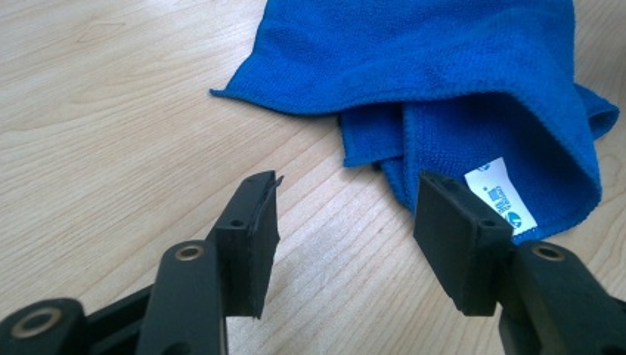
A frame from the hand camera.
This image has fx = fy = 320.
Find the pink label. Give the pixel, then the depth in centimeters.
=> not in the image
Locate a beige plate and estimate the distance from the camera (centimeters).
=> not found
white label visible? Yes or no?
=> yes
